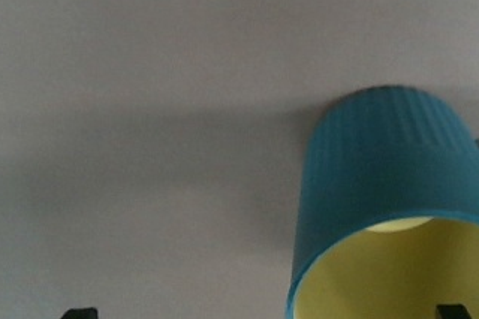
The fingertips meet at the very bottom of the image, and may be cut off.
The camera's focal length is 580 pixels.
Q: Give the distance from the end effector fingertips to the cup located at <422, 255>. (in inches) Digits only.
A: 4
